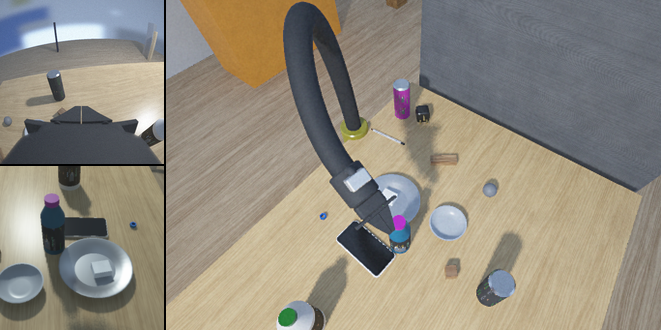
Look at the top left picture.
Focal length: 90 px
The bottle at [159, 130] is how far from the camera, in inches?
5.7
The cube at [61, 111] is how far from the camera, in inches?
12.2
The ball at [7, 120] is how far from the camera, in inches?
9.8
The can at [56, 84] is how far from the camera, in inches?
12.5
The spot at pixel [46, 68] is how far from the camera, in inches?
73.7
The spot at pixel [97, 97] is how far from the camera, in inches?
15.3
